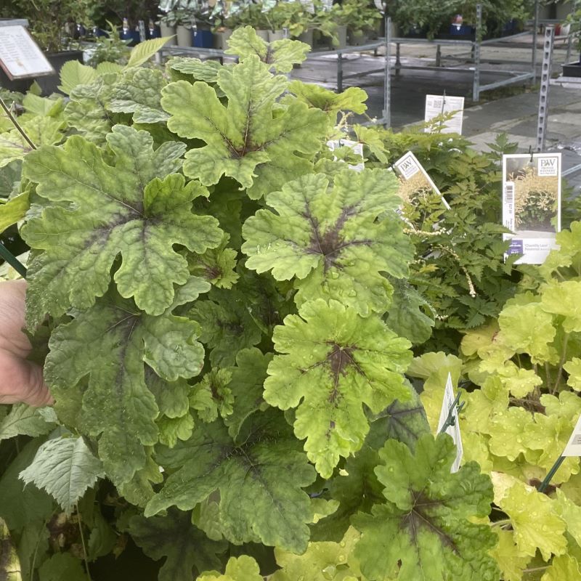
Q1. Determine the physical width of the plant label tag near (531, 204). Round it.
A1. 7 cm

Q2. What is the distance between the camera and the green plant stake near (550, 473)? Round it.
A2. 74 cm

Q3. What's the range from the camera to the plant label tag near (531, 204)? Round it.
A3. 106 cm

